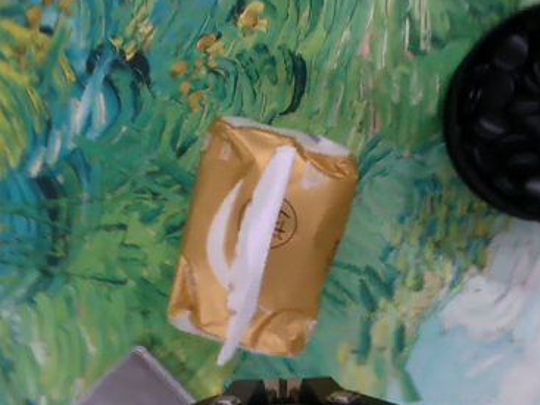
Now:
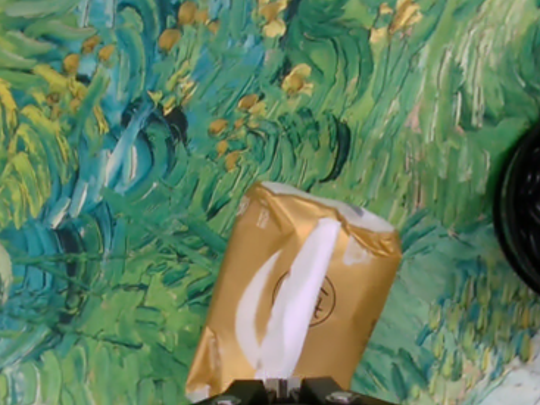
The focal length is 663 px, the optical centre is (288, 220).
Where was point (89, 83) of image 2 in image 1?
[52, 34]
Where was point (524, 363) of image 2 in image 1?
[481, 269]
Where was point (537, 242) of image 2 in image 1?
[481, 154]
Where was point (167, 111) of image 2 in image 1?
[128, 56]
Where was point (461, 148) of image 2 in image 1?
[411, 72]
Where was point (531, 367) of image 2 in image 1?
[488, 273]
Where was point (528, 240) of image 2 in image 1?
[474, 153]
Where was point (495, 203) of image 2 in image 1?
[445, 123]
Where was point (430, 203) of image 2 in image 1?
[385, 128]
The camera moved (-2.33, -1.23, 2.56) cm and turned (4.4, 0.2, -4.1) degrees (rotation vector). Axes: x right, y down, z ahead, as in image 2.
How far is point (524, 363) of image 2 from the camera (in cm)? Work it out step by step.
Same point in image 1: (481, 269)
Lens distortion: small
With the camera's turn undone = (481, 269) rotated by (-4.4, -0.2, 4.1) degrees = (474, 334)
Disparity in x = 474 − 524 = -50 px
Pixels from centre = 474 − 288 = 186 px
Depth = (focal length × move right − pixels from centre × move ahead) / disparity = (663 × (-2.33) − 186 × 2.56) / (-50) = (-1544.79 − 476.16) / (-50) = -2020.95 / (-50) = 40.4 cm
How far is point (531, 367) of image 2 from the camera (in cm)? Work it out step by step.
Same point in image 1: (488, 273)
Lens distortion: small
With the camera's turn undone = (488, 273) rotated by (-4.4, -0.2, 4.1) degrees = (481, 339)
Disparity in x = 481 − 531 = -50 px
Pixels from centre = 481 − 288 = 193 px
Depth = (focal length × move right − pixels from centre × move ahead) / disparity = (663 × (-2.33) − 193 × 2.56) / (-50) = (-1544.79 − 494.08) / (-50) = -2038.87 / (-50) = 40.8 cm
